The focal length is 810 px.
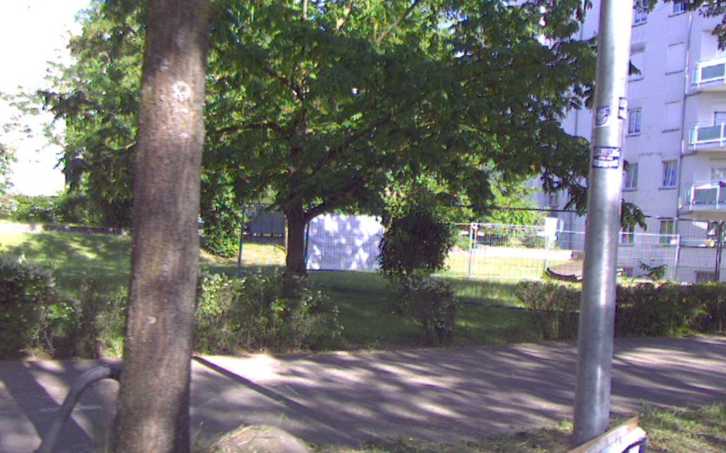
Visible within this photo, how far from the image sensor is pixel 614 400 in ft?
26.0

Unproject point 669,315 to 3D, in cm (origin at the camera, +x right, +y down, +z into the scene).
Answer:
(541, 155, 1491)

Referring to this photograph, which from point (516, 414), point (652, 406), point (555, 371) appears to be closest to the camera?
point (516, 414)

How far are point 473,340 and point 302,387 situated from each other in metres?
4.85

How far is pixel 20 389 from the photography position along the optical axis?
6.42 metres

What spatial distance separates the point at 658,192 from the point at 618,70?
4026 cm

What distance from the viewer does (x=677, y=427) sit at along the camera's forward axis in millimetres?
6888

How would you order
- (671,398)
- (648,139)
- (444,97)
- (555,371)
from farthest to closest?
(648,139) → (444,97) → (555,371) → (671,398)

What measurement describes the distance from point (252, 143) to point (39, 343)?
22.3 ft

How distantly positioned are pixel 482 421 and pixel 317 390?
162 centimetres

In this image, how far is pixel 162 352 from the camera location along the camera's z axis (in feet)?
11.6

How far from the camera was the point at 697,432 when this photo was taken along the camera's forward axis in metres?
6.70

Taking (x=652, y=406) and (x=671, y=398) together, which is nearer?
(x=652, y=406)

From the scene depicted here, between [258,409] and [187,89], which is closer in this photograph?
[187,89]

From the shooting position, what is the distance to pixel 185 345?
359cm

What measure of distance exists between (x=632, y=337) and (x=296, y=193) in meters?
5.81

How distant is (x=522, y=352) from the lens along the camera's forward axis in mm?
10751

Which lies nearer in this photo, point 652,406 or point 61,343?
point 652,406

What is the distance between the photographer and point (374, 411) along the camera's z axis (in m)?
6.65

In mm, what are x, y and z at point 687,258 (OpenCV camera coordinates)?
(14987, 1502, 39380)

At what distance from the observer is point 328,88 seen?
9950mm

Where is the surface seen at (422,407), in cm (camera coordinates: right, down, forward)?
(50, 150, 693)

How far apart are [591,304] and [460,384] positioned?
432 cm
